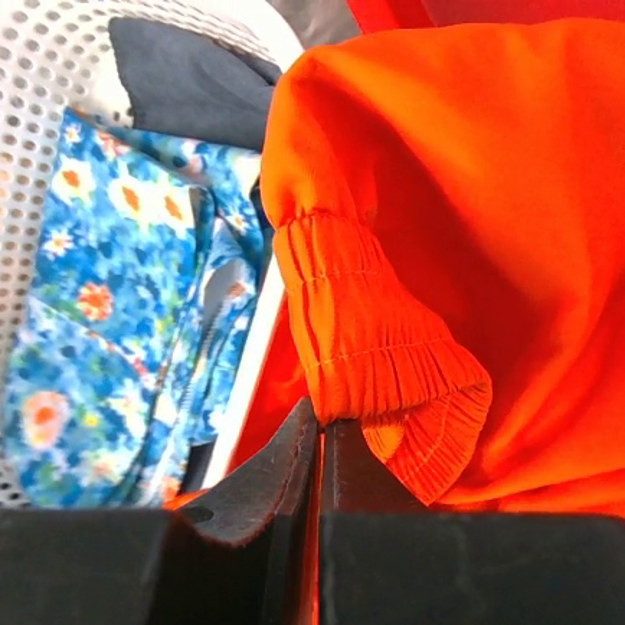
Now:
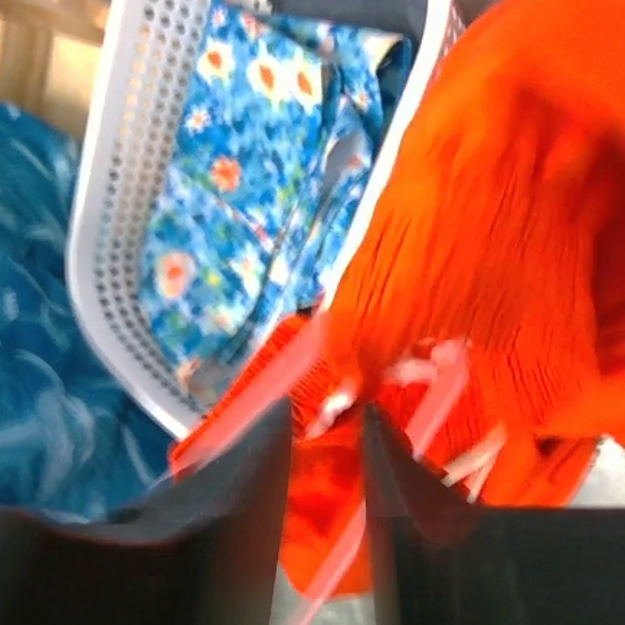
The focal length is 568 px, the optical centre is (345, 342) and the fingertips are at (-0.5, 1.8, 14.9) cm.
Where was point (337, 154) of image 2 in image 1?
[216, 284]
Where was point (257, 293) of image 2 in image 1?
[142, 432]
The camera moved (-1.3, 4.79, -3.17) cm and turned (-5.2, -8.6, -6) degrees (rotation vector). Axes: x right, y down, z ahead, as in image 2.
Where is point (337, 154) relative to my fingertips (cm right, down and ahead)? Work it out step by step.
Match in image 1: (216, 284)
Lens distortion: small
With the camera's turn undone = (216, 284) rotated by (5.2, 8.6, 6) degrees = (311, 224)
Shift in y = 224 - 154 = 70 px
Pixels from centre = 224 - 342 = -118 px
Depth = (focal length · move down - pixels from centre · move ahead) / shift = (568 · 4.79 - (-118) · (-3.17)) / 70 = (2720.72 - 374.06) / 70 = 2346.66 / 70 = 33.5 cm
Right of the camera = (x - centre x) · depth / focal length = (337 - 345) · 33.5 / 568 = -0.5 cm
Down from the camera = (y - centre y) · depth / focal length = (154 - 342) · 33.5 / 568 = -11.1 cm
Offset = (right, down, depth) - fingertips = (-0.5, -11.1, 33.5) - (-0.5, 1.8, 14.9) = (0.0, -12.9, 18.6) cm
Would closing now pinch that exact spot? no
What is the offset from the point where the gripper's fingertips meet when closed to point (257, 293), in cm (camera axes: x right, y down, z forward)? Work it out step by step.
Match in image 1: (142, 432)
Lens distortion: small
With the camera's turn undone = (142, 432) rotated by (5.2, 8.6, 6) degrees = (230, 361)
Shift in y = 361 - 293 = 68 px
Pixels from centre = 361 - 342 = 19 px
Depth = (focal length · move down - pixels from centre · move ahead) / shift = (568 · 4.79 - 19 · (-3.17)) / 68 = (2720.72 - (-60.23)) / 68 = 2780.95 / 68 = 40.9 cm
Right of the camera = (x - centre x) · depth / focal length = (257 - 345) · 40.9 / 568 = -6.3 cm
Down from the camera = (y - centre y) · depth / focal length = (293 - 342) · 40.9 / 568 = -3.5 cm
Offset = (right, down, depth) - fingertips = (-6.3, -3.5, 40.9) - (-0.5, 1.8, 14.9) = (-5.8, -5.3, 26.0) cm
Would closing now pinch that exact spot? no
